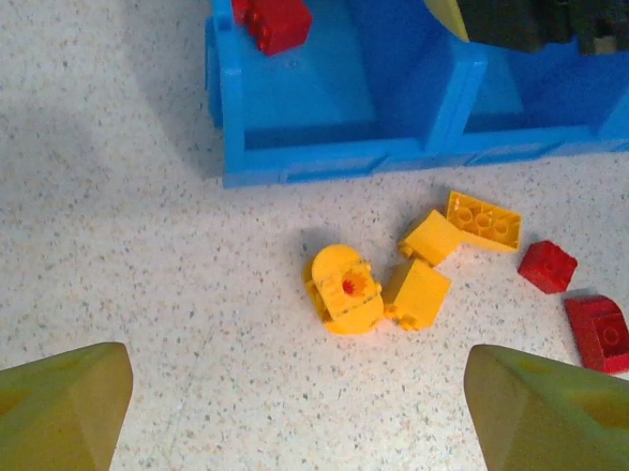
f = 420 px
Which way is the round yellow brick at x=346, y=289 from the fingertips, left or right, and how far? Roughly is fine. Right by 3 cm.
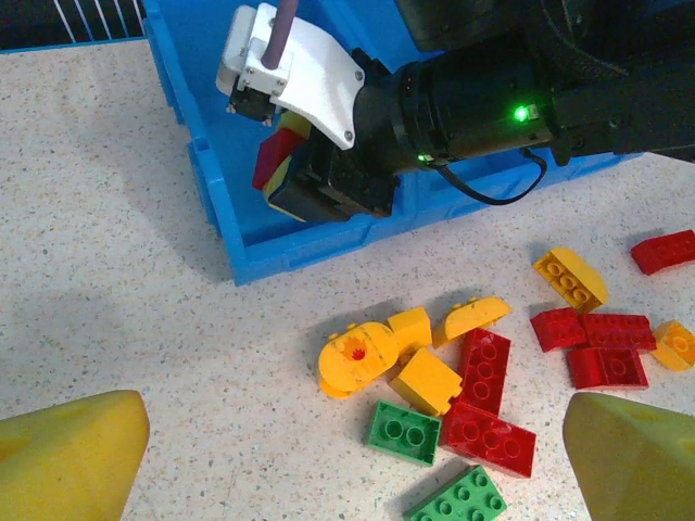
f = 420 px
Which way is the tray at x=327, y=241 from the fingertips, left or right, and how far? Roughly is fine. Left by 2 cm.
